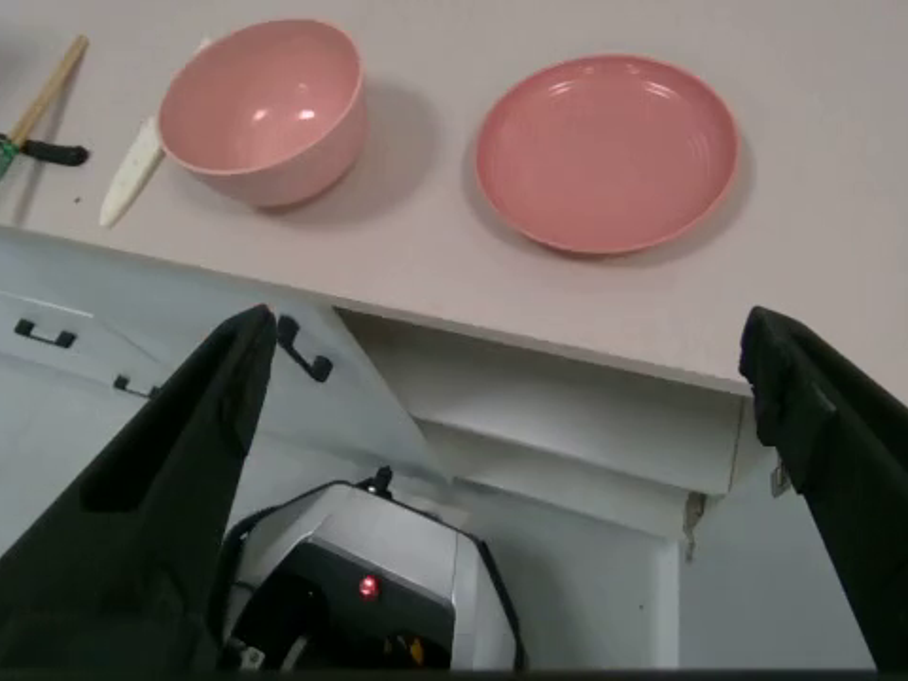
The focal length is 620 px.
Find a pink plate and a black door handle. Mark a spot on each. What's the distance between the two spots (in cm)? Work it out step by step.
Pink plate: pixel (610, 133), depth ≈ 43.4 cm
Black door handle: pixel (318, 367), depth ≈ 58.3 cm
Gap in the image plane ≈ 29.6 cm
Depth gap = 58.3 - 43.4 = 14.9 cm
Distance = √(gap in the image plane² + depth gap²) = √(29.6² + 14.9²) = 33.1 cm
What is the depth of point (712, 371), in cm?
34.7
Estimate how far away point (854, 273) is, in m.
0.356
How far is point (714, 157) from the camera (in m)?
0.396
